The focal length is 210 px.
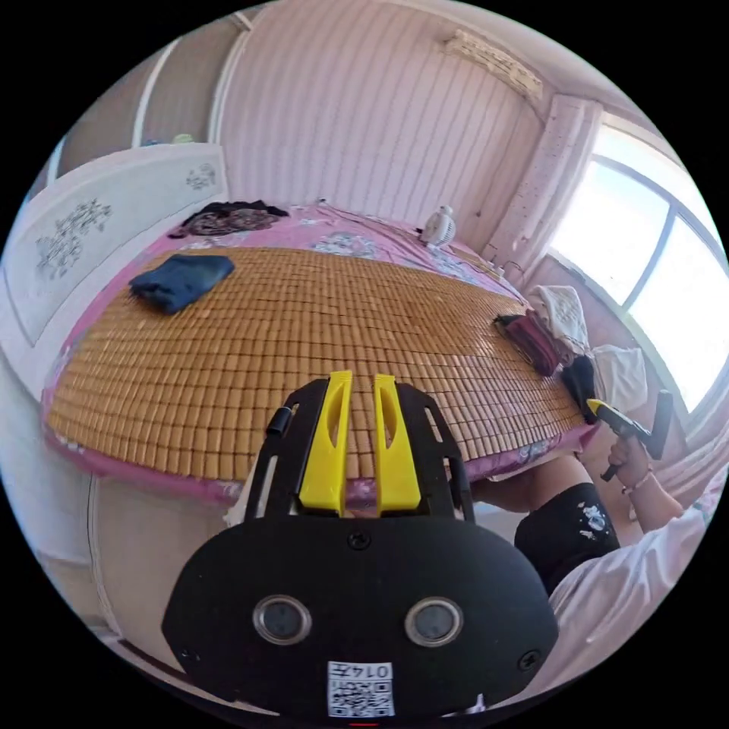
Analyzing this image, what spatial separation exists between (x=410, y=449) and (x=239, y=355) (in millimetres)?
370

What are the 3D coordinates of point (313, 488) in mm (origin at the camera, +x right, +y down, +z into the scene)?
(-18, 38, 63)

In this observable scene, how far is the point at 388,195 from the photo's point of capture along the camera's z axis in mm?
1341

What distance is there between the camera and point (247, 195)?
1113 millimetres

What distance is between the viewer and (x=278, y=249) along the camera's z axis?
0.668 m

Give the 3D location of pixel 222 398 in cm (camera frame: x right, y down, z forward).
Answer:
(-22.5, 4.1, 29.0)

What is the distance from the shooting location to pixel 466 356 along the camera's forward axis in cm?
51.4

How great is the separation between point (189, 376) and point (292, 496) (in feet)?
1.201

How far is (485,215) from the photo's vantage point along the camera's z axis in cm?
148.3

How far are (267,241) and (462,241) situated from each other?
179.9cm

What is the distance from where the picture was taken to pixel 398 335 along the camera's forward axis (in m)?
0.498

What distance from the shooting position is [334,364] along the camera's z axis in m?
0.391

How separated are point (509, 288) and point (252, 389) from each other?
147.6cm

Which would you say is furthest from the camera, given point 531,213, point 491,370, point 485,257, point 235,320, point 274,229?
point 485,257

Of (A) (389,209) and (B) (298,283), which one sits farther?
(A) (389,209)

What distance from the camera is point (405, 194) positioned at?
4.397 feet

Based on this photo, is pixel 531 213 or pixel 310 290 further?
pixel 531 213

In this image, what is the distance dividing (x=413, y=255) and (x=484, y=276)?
0.501m

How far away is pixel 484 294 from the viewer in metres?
0.880

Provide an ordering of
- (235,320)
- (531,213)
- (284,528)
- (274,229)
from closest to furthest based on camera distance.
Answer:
(284,528)
(235,320)
(274,229)
(531,213)

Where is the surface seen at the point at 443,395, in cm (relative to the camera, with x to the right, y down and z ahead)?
(15.0, 4.5, 40.4)

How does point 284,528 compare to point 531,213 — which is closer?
point 284,528

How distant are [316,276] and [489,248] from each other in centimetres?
188.6
